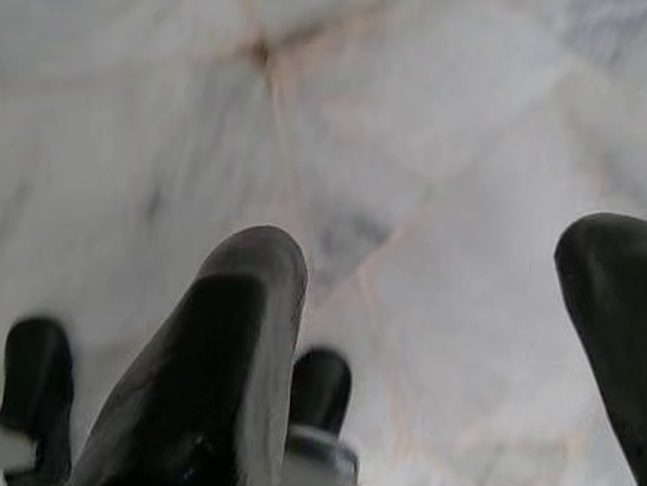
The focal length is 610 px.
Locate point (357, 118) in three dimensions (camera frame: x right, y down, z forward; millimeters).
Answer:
(40, -141, 686)

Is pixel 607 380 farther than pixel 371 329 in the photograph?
No

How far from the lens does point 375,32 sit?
693 millimetres

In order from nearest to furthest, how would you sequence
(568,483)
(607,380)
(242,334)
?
(242,334)
(607,380)
(568,483)

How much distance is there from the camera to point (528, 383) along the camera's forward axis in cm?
64.9

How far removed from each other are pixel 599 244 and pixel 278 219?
1.962ft

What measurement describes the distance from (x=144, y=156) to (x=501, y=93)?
1.356ft

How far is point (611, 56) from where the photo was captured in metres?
0.677

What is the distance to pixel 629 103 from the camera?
671 mm

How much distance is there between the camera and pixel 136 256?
68.7cm

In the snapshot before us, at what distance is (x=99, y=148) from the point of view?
703 mm

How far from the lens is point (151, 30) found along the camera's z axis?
0.714 m

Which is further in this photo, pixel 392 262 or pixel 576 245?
pixel 392 262

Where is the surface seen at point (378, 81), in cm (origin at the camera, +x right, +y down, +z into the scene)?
(6.4, -18.5, 68.8)

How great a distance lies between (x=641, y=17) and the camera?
679 millimetres

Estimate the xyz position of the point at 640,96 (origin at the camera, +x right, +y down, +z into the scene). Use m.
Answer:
(0.359, -0.166, 0.671)

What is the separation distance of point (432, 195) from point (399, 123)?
0.294 ft

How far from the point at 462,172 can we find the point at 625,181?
181 mm

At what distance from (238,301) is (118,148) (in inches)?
26.76

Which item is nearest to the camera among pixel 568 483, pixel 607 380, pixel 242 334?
pixel 242 334

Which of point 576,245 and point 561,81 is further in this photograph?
point 561,81

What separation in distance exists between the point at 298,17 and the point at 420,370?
0.424 metres

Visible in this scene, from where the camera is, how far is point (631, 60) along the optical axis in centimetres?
67.5
